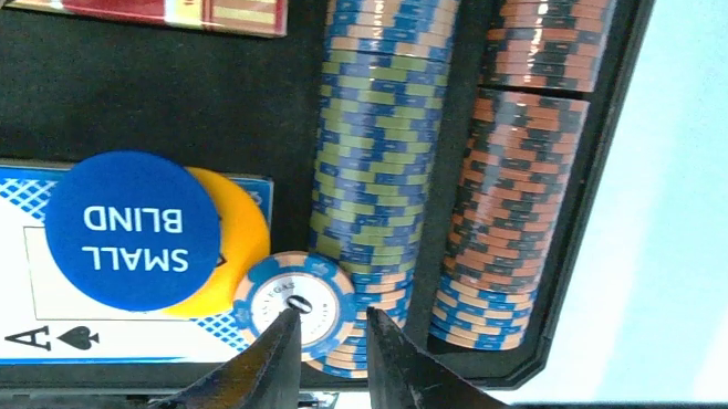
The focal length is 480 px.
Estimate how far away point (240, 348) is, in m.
0.17
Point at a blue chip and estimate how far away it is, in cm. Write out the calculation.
Position in the image: (130, 212)
Edges: (45, 231), (219, 231)
Apparent size = 219 - 45 = 174 px
Real size: about 4.8 cm
Depth = focal length * real size / apparent size = 480 * 4.8 / 174 = 13.2 cm
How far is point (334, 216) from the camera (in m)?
0.15
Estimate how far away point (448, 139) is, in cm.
15.9
